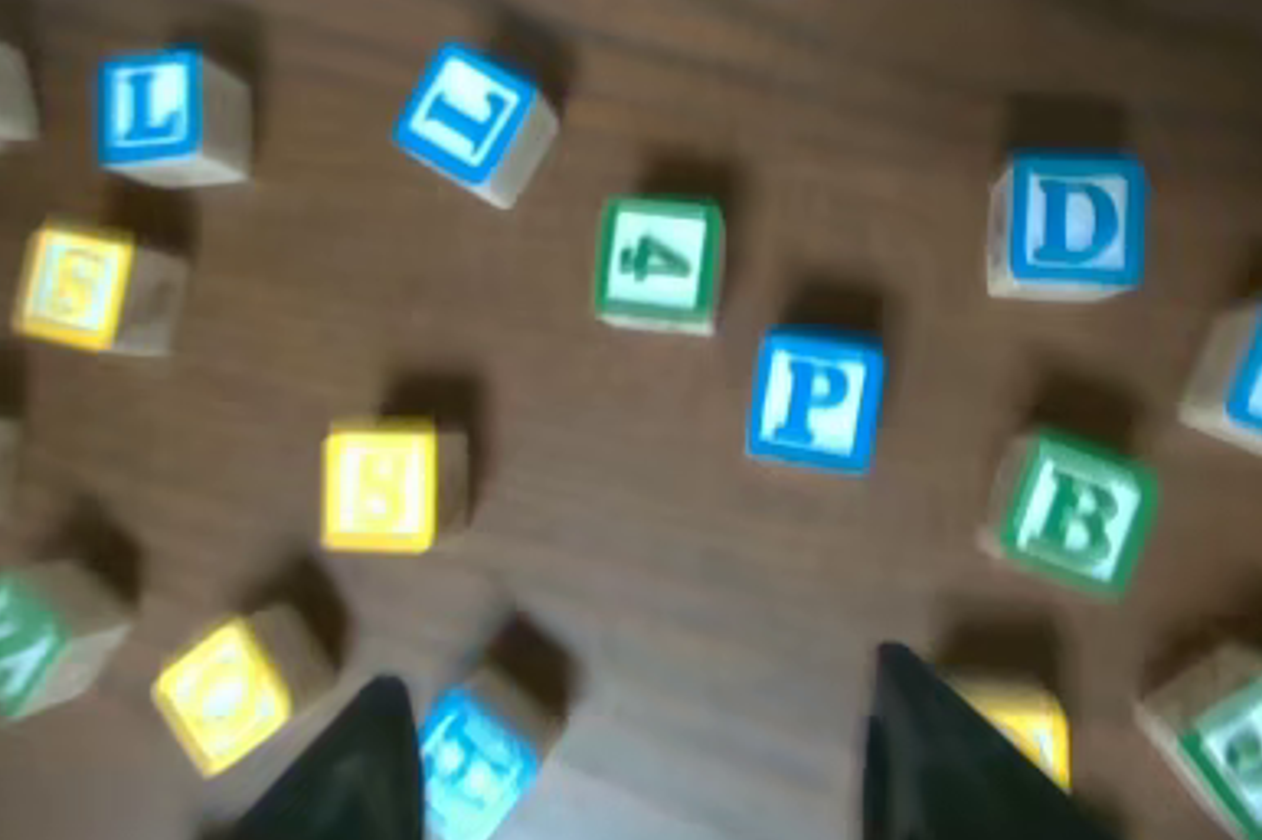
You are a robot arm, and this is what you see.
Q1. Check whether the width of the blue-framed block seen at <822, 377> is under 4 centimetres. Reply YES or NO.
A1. YES

